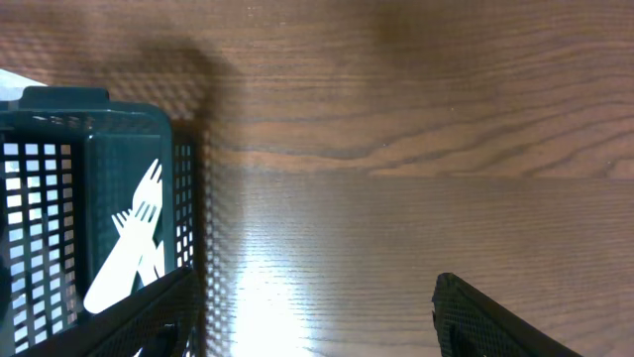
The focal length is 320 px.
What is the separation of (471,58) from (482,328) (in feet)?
0.92

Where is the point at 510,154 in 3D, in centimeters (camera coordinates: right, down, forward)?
(18.1, -2.1, 29.4)

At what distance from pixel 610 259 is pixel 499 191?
125 mm

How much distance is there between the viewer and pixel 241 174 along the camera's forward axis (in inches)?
11.65

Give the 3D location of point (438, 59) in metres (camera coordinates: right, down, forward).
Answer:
(0.112, -0.106, 0.288)

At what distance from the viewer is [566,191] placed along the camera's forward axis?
29.6 cm

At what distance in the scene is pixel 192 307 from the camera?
0.09 m

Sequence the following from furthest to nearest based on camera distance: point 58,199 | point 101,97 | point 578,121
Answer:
point 578,121 → point 58,199 → point 101,97

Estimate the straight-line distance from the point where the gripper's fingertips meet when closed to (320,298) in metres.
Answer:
0.22

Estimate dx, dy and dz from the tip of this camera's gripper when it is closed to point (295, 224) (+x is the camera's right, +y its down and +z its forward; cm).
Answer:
(-1.7, 0.9, 20.4)

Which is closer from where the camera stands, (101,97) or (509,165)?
(101,97)

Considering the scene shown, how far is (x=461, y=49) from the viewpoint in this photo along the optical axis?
0.944ft

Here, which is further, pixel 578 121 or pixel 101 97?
pixel 578 121

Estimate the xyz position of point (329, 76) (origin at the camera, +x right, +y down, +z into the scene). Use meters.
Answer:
(0.014, -0.090, 0.290)

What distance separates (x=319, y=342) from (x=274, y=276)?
0.08 m

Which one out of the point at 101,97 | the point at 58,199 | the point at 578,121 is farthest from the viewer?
the point at 578,121

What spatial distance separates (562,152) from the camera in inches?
11.57

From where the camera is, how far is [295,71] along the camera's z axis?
28.9 centimetres

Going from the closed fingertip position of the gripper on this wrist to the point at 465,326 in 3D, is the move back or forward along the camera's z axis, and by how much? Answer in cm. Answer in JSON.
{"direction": "back", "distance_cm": 1.8}

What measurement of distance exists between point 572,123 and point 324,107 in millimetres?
228

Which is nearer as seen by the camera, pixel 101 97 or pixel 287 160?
pixel 101 97

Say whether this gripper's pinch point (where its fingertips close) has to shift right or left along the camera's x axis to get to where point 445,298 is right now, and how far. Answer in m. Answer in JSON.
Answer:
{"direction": "right", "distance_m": 0.036}

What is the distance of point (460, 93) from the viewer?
0.953 feet

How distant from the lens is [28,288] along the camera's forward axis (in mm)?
246

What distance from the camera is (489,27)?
28.6 centimetres

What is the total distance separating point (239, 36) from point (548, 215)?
0.33 metres

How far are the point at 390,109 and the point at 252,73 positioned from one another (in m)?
0.13
